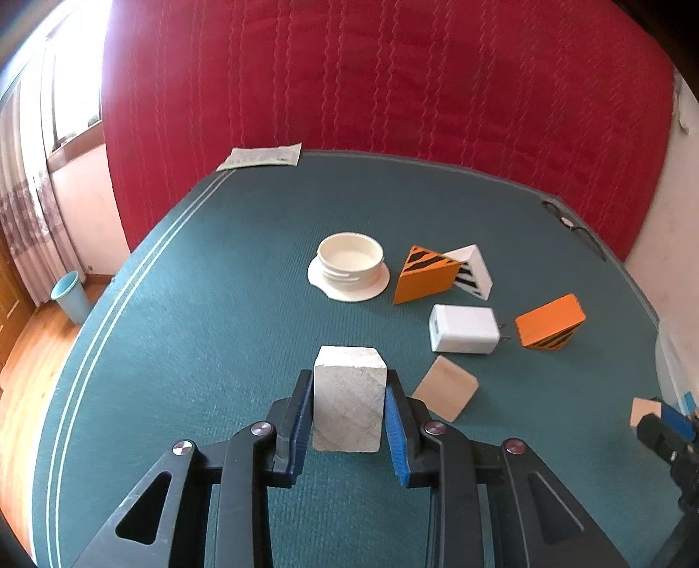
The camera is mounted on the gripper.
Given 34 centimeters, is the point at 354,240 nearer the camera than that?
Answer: Yes.
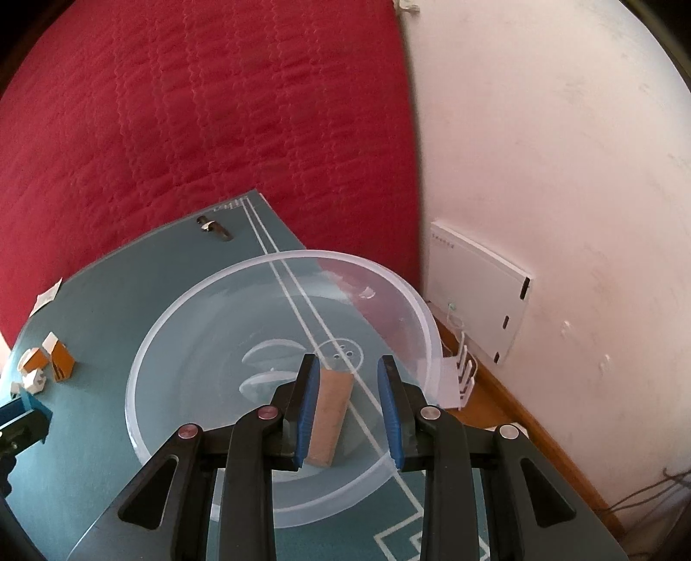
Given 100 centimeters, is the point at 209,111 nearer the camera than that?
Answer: Yes.
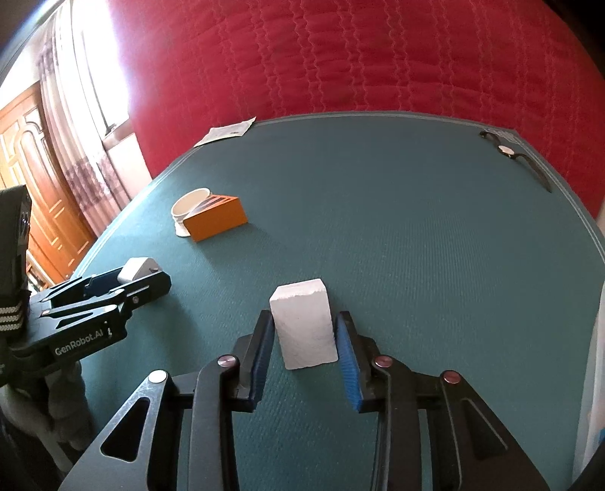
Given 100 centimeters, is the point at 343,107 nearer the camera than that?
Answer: Yes.
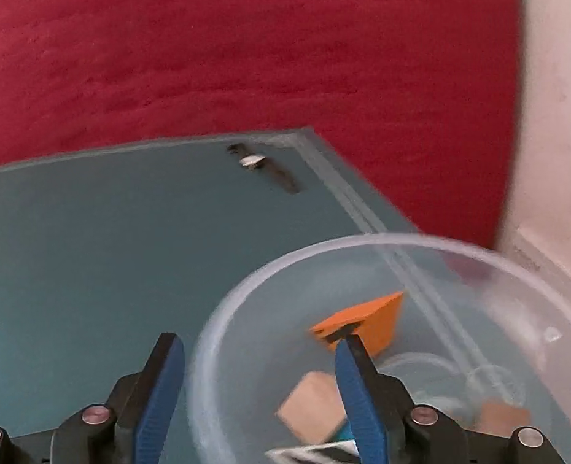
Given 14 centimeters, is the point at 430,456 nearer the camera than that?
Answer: Yes.
